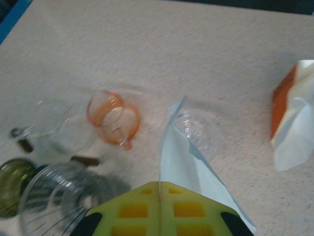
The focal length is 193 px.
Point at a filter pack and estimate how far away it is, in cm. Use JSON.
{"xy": [294, 113], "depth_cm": 31.3}
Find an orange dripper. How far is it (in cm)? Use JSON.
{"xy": [113, 118], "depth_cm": 45.7}
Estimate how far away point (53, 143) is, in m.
0.46
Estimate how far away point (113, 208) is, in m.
0.07
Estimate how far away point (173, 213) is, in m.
0.06
